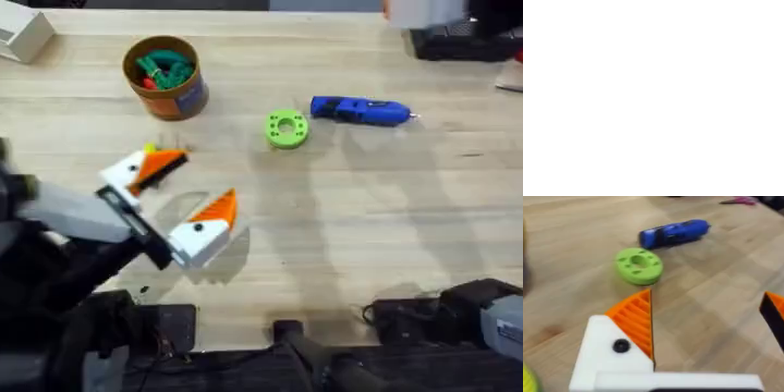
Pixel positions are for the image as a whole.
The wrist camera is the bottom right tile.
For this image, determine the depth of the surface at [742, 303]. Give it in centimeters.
47.0 cm.
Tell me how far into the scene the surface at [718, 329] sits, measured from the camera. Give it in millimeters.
408 mm.
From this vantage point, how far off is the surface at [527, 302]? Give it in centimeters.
34.1 cm.
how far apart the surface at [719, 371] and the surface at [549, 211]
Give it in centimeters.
46.5 cm.
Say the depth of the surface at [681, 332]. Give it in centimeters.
38.0 cm.
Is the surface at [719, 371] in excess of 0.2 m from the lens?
Yep.
